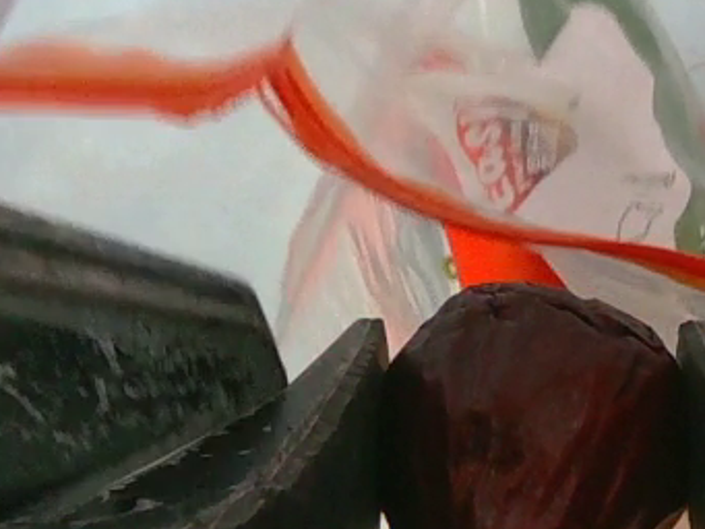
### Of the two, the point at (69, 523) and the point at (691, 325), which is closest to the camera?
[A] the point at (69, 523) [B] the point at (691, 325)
[A]

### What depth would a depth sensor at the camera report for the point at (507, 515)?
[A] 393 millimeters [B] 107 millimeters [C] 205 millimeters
[B]

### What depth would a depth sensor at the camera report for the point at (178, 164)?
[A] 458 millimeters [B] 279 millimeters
[A]

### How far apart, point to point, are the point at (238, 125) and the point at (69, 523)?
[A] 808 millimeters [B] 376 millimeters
[B]

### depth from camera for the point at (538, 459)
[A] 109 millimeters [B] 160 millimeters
[A]

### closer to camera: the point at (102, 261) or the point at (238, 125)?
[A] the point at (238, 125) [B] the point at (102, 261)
[B]

